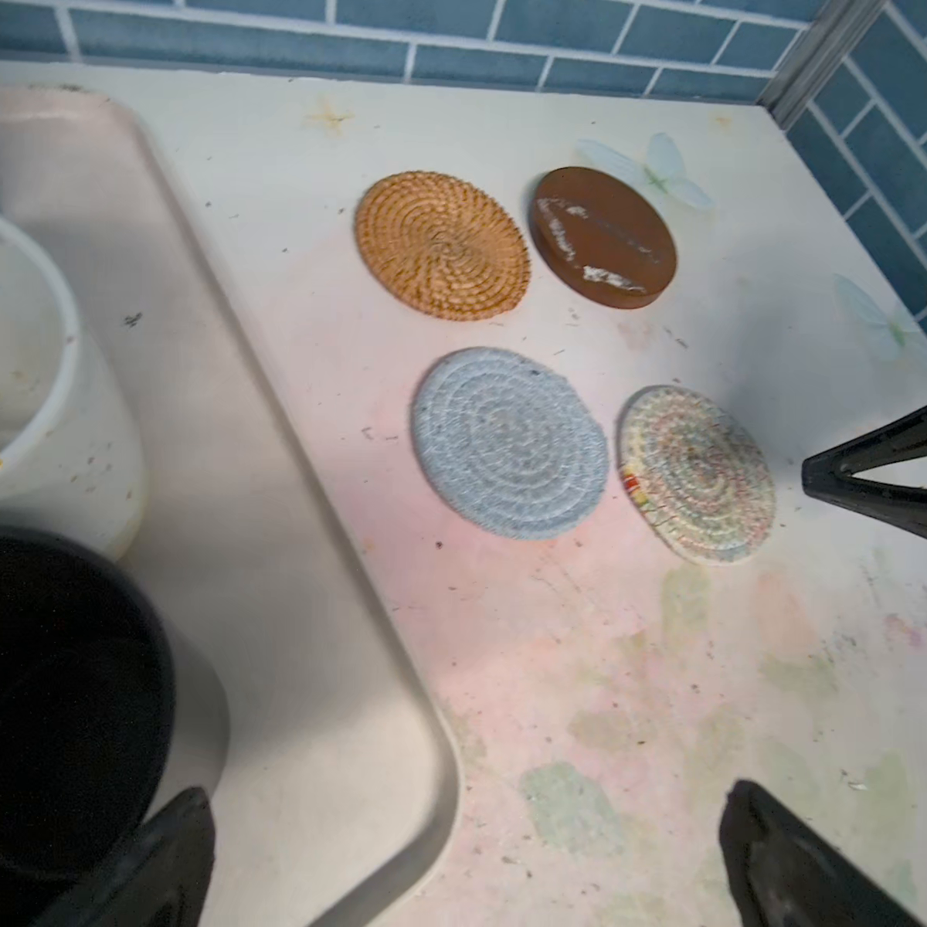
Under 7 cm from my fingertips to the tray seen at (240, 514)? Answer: No.
